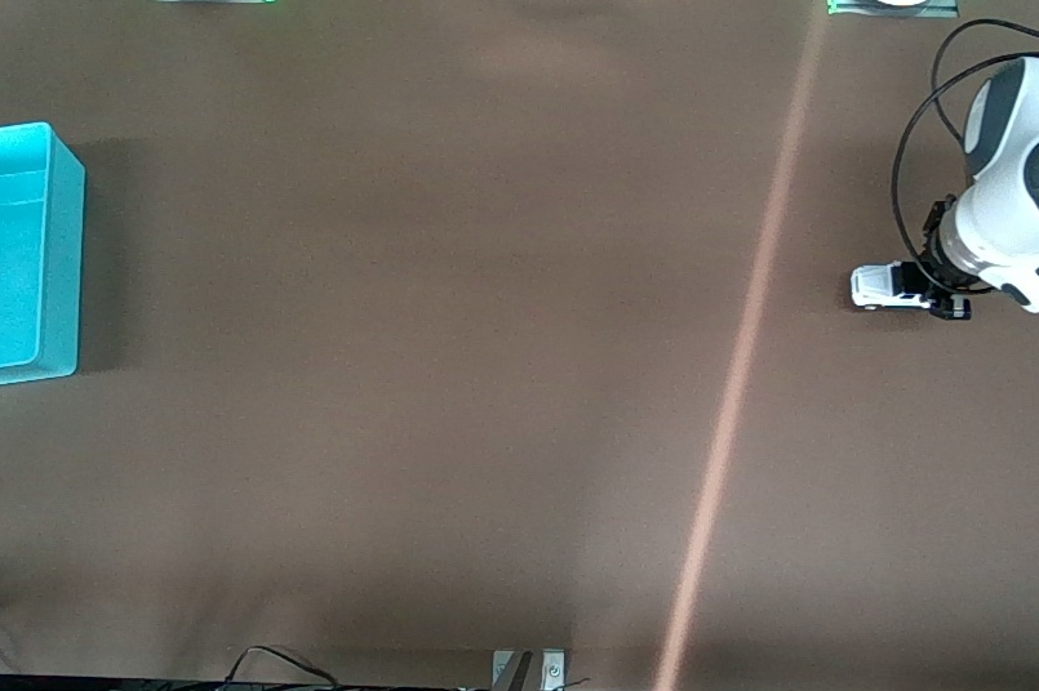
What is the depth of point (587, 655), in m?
0.964
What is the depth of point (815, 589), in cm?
98.7
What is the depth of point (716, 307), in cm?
109.7
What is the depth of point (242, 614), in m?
0.977
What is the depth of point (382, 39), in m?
1.225
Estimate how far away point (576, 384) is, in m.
1.066
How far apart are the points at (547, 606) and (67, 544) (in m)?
0.577
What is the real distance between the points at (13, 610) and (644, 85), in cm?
103.5
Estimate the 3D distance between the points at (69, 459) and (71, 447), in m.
0.015
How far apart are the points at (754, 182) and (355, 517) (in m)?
0.682
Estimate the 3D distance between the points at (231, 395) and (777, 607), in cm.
71.2
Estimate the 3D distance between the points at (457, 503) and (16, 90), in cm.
86.9
